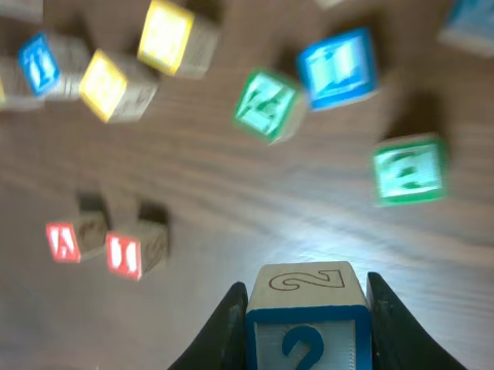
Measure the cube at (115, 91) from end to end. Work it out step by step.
True size ≈ 4.7 cm
Opposite edges: (102, 119), (132, 57)
Size in the image = √((132 - 102)² + (119 - 57)²) = 69 px
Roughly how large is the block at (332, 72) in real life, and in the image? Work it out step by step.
True size ≈ 3.6 cm
Opposite edges: (302, 82), (374, 59)
Size in the image = √((374 - 302)² + (82 - 59)²) = 76 px
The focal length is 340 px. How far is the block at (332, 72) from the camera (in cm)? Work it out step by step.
Depth = focal length · true size / size in the image = 340 · 3.6 / 76 = 16.1 cm
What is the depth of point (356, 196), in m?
0.205
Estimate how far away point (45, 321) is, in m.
0.337
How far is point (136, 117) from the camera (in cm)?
24.5
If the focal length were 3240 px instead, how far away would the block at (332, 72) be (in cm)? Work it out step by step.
Depth = focal length · true size / size in the image = 3240 · 3.6 / 76 = 153.5 cm
